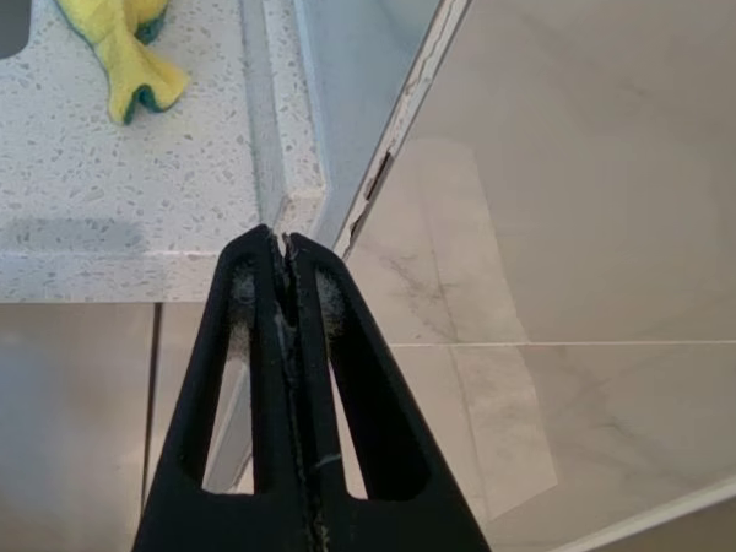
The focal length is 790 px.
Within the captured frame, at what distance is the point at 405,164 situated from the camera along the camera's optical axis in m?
0.23

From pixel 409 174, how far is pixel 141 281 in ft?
0.37

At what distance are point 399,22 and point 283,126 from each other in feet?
0.31

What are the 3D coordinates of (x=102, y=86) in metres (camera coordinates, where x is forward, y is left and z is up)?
(0.316, 0.110, 0.079)

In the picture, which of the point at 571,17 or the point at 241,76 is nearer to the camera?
the point at 571,17

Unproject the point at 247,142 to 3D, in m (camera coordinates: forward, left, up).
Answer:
(0.317, 0.049, 0.054)

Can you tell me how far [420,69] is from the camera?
19.5 cm

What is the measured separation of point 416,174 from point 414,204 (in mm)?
14

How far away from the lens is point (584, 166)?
0.24 metres

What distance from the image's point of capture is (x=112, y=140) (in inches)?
11.93

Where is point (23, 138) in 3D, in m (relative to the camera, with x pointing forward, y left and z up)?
(0.294, 0.135, 0.055)

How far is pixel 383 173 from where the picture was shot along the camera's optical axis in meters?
0.23

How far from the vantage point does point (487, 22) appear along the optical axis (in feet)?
0.61

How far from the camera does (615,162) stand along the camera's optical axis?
23.8cm

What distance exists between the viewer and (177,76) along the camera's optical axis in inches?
12.48

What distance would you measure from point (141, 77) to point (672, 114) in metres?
0.19

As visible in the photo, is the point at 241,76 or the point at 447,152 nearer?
the point at 447,152

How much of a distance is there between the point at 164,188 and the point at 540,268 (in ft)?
0.46

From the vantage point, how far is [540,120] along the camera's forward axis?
21.8 cm

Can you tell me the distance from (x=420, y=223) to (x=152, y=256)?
97 mm
